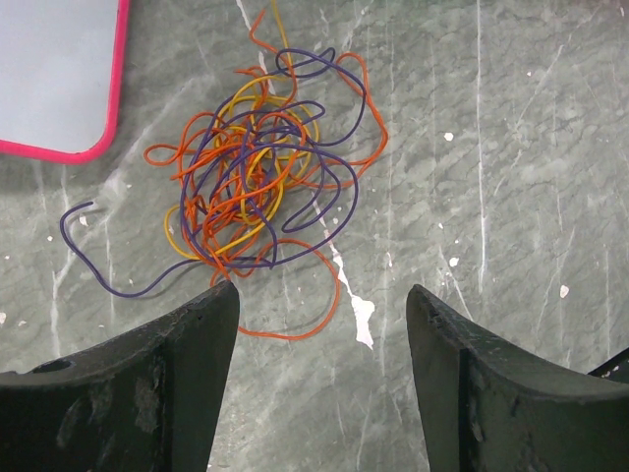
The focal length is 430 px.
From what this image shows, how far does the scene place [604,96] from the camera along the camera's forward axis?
1.176ft

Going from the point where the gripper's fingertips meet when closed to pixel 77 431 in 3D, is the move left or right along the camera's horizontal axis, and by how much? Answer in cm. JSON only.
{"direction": "left", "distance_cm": 3.5}

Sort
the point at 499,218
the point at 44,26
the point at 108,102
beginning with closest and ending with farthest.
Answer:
the point at 44,26
the point at 108,102
the point at 499,218

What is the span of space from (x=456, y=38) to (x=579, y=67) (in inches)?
4.85

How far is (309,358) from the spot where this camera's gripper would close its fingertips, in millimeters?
147

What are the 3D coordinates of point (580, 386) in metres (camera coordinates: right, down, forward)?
(0.038, 0.021, 0.057)

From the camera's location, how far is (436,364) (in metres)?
0.101

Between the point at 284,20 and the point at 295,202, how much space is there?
12.5 cm

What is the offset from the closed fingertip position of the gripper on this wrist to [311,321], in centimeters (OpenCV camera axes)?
(-0.5, 3.8, 13.5)

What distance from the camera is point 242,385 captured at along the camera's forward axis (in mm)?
271

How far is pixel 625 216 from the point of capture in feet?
1.169

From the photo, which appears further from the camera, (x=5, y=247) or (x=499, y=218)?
(x=499, y=218)

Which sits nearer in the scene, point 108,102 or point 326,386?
point 108,102

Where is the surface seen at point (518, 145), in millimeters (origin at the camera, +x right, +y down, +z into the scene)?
(165, -73, 333)

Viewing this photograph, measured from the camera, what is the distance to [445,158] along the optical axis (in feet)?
1.034

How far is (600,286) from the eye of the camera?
1.134 ft

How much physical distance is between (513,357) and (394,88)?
0.867 feet

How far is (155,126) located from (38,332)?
13.7cm

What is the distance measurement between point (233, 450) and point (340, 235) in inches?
6.05

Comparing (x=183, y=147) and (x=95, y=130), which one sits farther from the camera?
(x=183, y=147)

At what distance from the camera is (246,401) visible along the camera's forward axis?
27.1 centimetres

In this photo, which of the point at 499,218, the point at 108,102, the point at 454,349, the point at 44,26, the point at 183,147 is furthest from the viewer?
the point at 499,218

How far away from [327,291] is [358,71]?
157 mm

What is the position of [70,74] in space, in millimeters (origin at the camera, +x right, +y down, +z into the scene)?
(-127, -84, 227)

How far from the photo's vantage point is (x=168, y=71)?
27.1 centimetres

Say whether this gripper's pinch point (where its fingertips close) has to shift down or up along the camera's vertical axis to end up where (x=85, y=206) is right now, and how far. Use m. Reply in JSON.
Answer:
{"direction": "up", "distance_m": 0.035}

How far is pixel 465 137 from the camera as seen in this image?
32.1 centimetres
